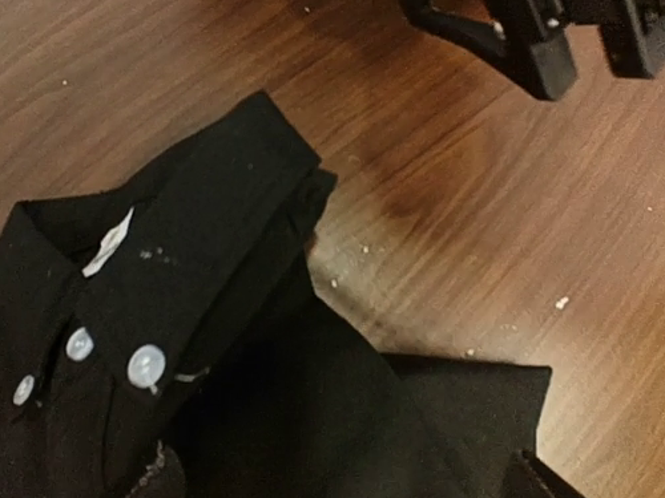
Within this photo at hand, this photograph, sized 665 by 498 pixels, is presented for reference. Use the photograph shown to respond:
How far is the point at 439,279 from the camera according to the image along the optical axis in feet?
0.705

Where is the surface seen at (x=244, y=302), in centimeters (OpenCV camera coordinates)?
(-2.7, 1.6, 13.3)

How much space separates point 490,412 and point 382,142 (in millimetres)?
142

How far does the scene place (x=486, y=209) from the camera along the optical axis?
0.226 metres

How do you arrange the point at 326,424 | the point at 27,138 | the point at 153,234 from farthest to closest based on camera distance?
1. the point at 27,138
2. the point at 326,424
3. the point at 153,234

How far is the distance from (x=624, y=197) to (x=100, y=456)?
0.298 m

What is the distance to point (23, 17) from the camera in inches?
8.69

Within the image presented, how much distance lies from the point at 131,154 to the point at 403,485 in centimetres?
19.8

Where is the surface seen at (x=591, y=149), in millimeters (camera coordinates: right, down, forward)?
(162, -62, 244)

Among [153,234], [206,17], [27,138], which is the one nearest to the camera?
[153,234]

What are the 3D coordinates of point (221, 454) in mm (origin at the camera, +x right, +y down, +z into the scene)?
(-41, 77, 151)

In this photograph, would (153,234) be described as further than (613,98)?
No

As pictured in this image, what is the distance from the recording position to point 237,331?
0.428 ft

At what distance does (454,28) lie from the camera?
14.7 cm

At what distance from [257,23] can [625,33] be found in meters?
0.201

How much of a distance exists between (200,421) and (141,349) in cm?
5.8

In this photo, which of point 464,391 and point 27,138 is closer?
point 464,391

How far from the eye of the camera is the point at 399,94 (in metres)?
0.234

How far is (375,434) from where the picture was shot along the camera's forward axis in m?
0.157

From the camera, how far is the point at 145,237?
5.21 inches

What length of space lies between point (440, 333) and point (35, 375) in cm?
17.6

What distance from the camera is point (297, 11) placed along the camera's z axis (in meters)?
0.239

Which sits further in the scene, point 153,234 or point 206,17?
point 206,17
